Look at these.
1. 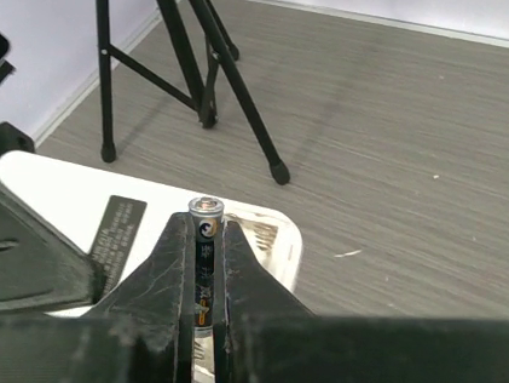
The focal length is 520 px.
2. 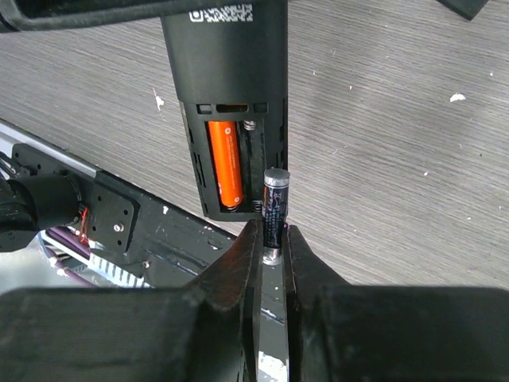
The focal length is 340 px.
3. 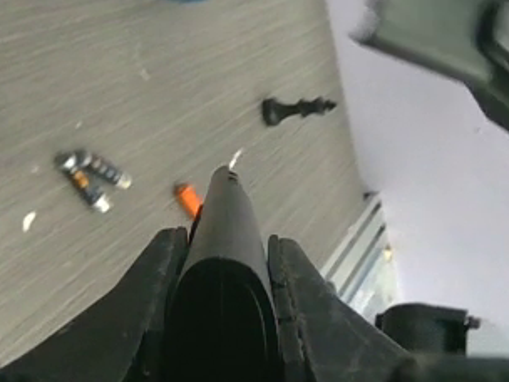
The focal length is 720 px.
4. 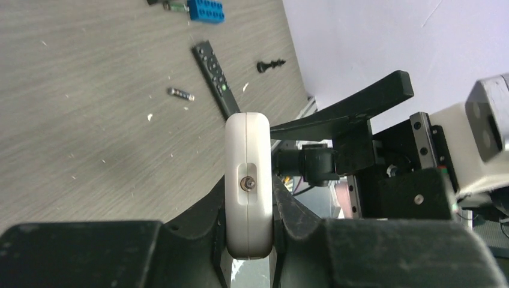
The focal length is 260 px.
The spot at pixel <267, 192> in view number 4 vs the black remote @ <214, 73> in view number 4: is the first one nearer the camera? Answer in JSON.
{"result": true}
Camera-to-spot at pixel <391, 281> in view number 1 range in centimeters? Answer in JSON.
{"result_cm": 47.8}
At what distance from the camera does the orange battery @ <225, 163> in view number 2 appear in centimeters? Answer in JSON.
{"result_cm": 13.7}
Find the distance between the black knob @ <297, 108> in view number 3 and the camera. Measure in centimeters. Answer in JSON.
{"result_cm": 61.9}
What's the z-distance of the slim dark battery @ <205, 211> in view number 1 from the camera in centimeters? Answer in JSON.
{"result_cm": 13.6}
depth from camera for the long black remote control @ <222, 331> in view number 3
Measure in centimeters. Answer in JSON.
{"result_cm": 9.3}
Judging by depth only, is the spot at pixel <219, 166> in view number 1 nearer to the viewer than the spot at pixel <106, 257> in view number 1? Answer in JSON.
{"result": false}
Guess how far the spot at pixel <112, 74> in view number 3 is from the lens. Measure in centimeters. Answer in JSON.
{"result_cm": 43.9}
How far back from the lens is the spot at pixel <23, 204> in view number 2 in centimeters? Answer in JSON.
{"result_cm": 34.7}
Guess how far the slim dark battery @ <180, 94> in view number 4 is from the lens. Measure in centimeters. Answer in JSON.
{"result_cm": 38.4}
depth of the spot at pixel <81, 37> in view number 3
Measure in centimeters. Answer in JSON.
{"result_cm": 41.5}
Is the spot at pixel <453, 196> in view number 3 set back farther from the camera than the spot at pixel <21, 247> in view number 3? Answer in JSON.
{"result": true}
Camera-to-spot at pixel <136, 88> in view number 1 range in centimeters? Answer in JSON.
{"result_cm": 70.7}
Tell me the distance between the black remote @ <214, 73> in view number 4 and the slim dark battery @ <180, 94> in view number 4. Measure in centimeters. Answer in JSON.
{"result_cm": 8.0}
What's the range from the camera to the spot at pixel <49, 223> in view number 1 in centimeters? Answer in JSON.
{"result_cm": 18.3}
